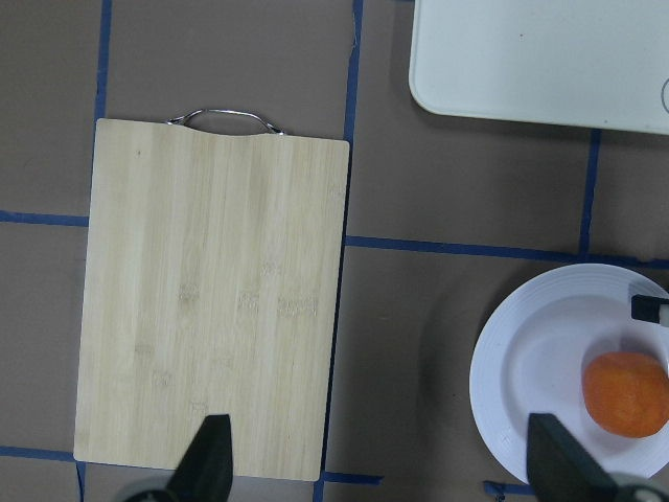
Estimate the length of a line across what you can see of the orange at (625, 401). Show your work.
Actual size ~ 7.5 cm
Edges: (625, 352), (625, 436)
Size in pixels = 436 - 352 = 84 px
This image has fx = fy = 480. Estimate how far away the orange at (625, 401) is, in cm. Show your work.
Depth = focal length * actual size / size in pixels = 480 * 7.5 / 84 = 42.9 cm
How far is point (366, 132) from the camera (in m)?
0.470
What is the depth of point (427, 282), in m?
0.480
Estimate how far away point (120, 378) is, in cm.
47.5
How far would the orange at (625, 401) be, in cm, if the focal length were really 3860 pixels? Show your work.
Depth = focal length * actual size / size in pixels = 3860 * 7.5 / 84 = 344.6 cm
